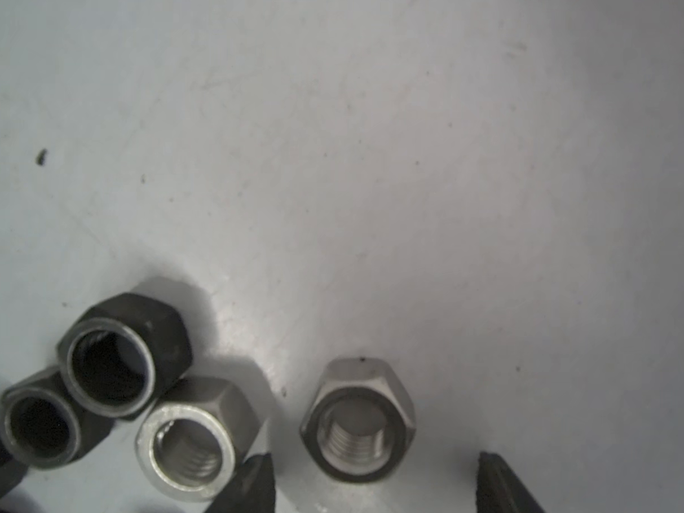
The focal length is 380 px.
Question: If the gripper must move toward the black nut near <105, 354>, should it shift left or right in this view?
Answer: Left

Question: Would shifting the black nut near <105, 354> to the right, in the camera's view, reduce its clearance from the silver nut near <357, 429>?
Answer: Yes

